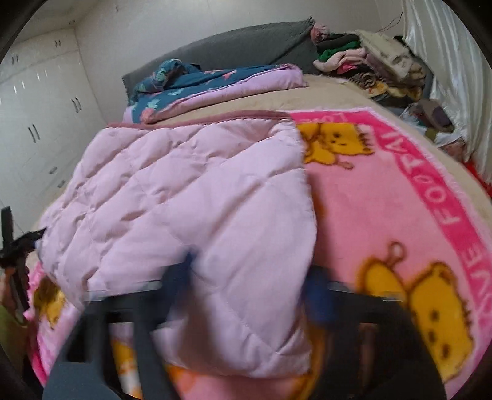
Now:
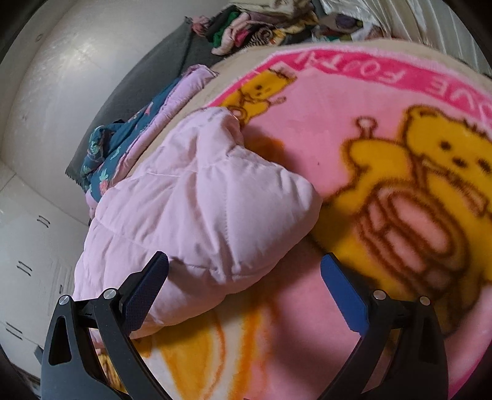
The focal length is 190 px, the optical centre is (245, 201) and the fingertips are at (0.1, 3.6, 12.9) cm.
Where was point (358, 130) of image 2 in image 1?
[388, 253]
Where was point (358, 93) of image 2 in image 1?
[411, 213]
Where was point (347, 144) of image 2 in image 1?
[371, 261]
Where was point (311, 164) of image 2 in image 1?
[335, 252]
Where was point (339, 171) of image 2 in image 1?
[350, 279]
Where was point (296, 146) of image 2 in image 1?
[333, 224]
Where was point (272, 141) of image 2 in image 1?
[317, 202]
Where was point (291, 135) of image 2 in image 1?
[335, 211]
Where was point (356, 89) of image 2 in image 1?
[412, 208]
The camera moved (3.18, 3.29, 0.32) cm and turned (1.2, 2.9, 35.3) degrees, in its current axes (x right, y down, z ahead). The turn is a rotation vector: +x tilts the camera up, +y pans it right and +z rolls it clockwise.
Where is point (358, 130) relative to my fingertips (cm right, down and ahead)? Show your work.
In image 1: (388, 253)
Lens distortion: too large to triangulate
Estimated depth ≈ 15.1 cm
Right of the camera ≈ 11.0 cm
Down from the camera ≈ -6.9 cm
Offset = (right, down, depth) − fingertips = (11.0, -6.9, 15.1) − (0.1, 3.6, 12.9) = (10.9, -10.5, 2.2) cm
Between the fingers? no
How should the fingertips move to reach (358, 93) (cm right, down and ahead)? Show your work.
In image 1: (411, 213)
Lens distortion: too large to triangulate
Estimated depth ≈ 17.4 cm
Right of the camera ≈ 13.9 cm
Down from the camera ≈ -13.3 cm
Offset = (right, down, depth) − fingertips = (13.9, -13.3, 17.4) − (0.1, 3.6, 12.9) = (13.8, -16.9, 4.5) cm
Between the fingers? no
